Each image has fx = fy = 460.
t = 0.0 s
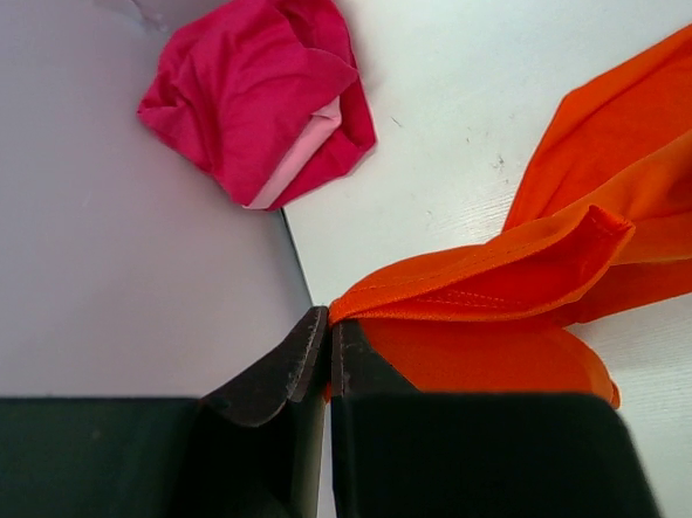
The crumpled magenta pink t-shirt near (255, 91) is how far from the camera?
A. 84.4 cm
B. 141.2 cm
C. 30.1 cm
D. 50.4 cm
D
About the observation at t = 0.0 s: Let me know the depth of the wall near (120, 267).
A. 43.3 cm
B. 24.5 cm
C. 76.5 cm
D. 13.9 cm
A
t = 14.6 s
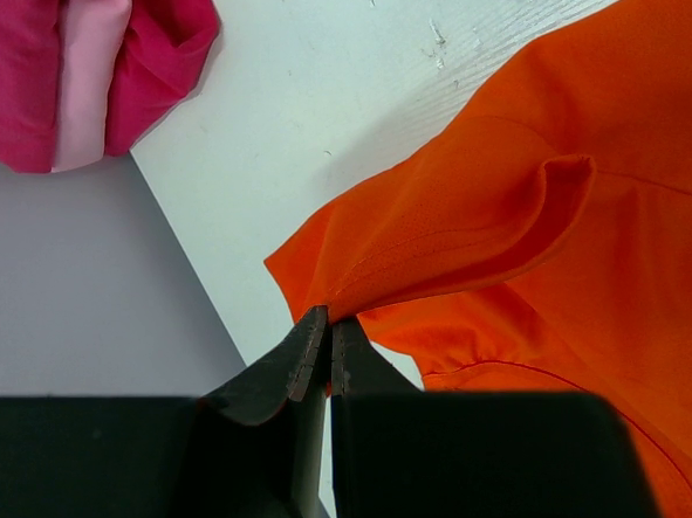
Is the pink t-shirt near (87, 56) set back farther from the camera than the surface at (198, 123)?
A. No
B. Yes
A
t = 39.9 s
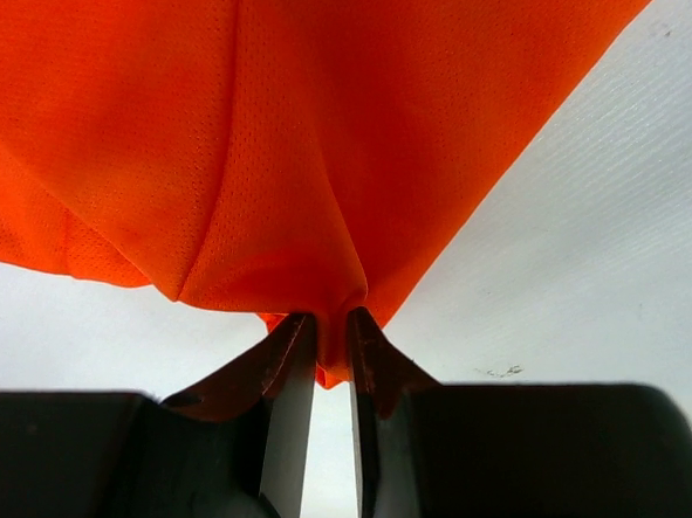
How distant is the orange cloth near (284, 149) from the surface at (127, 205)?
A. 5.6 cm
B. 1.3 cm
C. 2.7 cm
A
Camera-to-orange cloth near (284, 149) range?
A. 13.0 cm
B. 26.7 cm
A
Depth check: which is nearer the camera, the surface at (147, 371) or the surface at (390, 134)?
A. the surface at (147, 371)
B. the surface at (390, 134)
B
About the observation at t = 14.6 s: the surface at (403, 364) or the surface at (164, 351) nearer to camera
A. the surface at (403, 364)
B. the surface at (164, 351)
A
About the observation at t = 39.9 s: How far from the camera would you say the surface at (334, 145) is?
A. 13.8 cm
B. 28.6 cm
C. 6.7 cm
A
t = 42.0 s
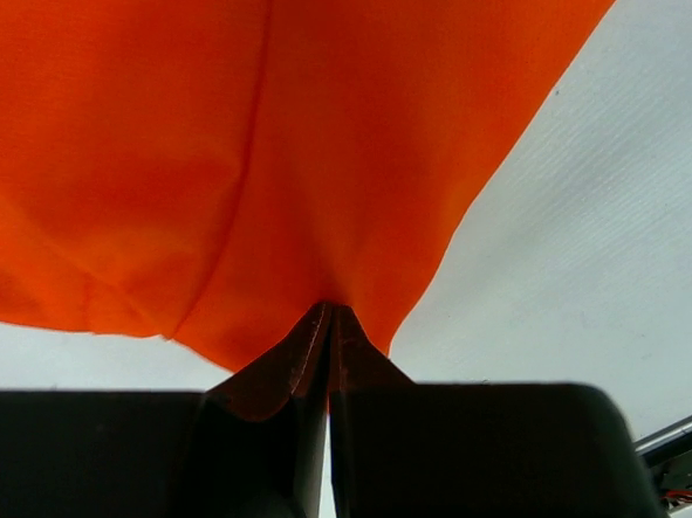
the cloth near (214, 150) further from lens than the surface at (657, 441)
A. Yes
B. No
B
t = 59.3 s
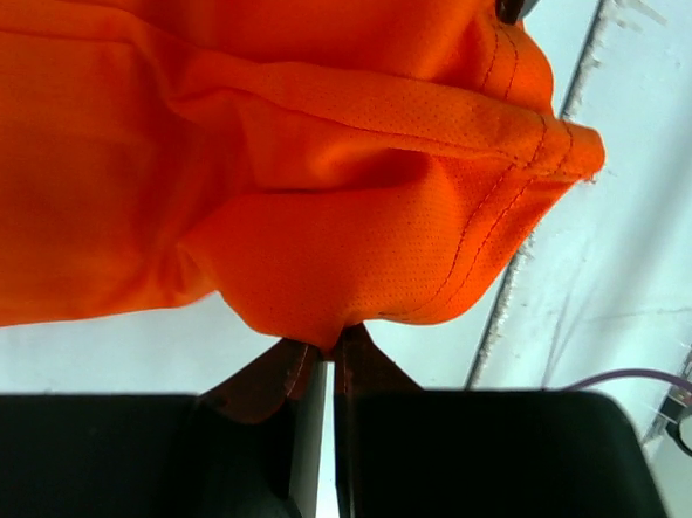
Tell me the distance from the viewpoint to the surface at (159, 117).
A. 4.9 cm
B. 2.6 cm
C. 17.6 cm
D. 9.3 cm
C
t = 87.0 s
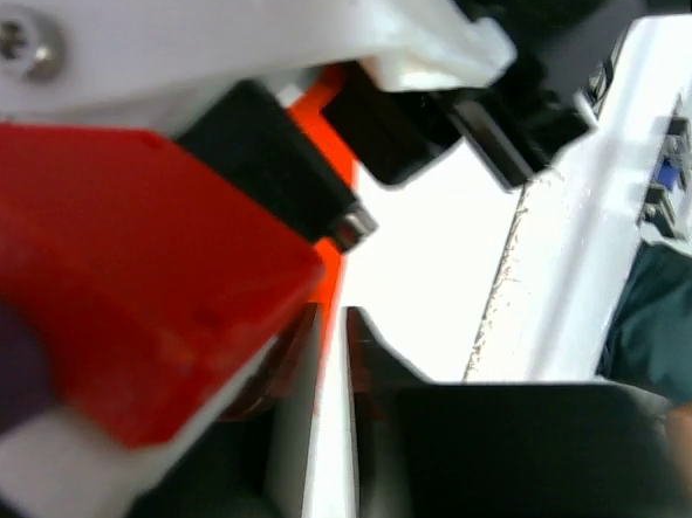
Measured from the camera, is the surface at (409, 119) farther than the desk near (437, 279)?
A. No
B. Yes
A
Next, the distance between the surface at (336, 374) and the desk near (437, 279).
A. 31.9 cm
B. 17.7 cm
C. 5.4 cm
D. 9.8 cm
D
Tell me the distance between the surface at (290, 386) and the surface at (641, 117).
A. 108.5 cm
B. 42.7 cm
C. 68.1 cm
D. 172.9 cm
C
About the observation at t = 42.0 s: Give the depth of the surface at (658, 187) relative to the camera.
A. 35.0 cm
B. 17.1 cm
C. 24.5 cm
B
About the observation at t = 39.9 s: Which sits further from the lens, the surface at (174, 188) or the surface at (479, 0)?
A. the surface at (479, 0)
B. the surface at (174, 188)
B
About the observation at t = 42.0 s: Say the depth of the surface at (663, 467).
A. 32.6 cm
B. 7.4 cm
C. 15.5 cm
A
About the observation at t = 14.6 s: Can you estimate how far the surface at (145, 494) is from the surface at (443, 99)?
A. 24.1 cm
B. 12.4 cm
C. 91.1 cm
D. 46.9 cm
A
